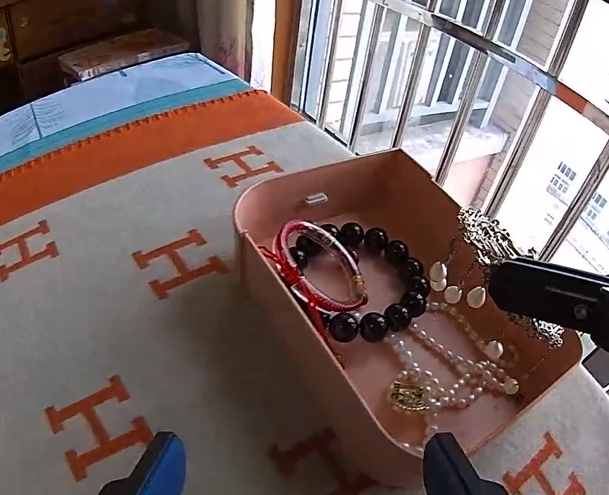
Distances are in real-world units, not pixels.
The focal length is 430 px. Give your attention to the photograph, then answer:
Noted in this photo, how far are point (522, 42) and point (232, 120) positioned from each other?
557mm

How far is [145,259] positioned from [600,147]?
1.811ft

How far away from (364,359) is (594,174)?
47.6cm

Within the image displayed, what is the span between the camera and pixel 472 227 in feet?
0.561

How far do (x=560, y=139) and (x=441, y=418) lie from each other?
49.9cm

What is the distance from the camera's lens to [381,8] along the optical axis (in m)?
0.702

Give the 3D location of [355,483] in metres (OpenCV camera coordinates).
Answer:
(0.024, 0.107, 0.176)

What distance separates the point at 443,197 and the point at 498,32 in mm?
456

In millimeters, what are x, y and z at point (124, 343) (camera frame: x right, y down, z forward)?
(-97, 49, 215)

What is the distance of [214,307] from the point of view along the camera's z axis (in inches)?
9.35

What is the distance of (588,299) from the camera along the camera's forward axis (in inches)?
4.73

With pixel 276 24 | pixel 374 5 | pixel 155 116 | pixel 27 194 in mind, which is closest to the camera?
pixel 27 194

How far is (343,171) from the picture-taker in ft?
0.889

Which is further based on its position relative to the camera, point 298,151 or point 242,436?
point 298,151

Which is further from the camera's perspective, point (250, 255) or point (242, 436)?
point (250, 255)

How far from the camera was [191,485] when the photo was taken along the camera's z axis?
16.7 centimetres

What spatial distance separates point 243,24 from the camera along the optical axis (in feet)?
2.217

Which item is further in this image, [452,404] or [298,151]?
[298,151]

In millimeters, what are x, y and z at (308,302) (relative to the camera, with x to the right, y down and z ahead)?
(2, 27, 211)

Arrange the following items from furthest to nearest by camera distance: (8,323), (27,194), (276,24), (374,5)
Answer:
(276,24)
(374,5)
(27,194)
(8,323)

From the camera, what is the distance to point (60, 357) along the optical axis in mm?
204

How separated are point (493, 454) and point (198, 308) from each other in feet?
0.589

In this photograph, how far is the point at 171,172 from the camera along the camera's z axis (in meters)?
0.322
